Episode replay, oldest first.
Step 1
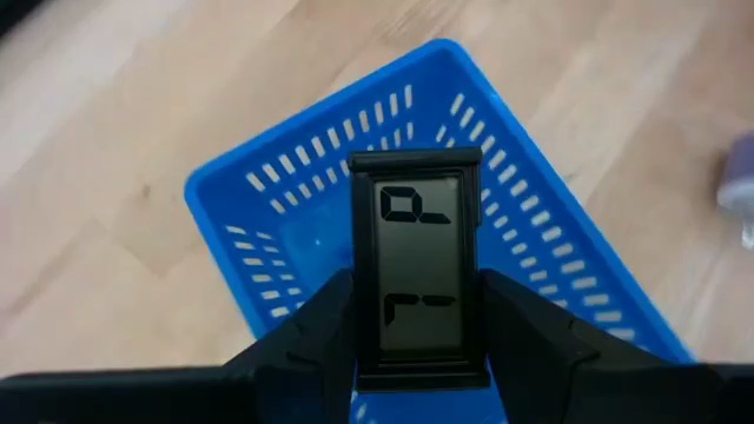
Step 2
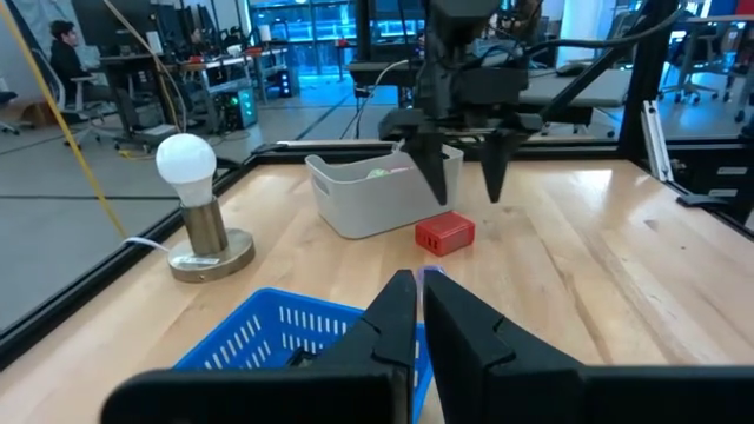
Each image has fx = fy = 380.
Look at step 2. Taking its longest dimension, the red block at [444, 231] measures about 7.9 centimeters.
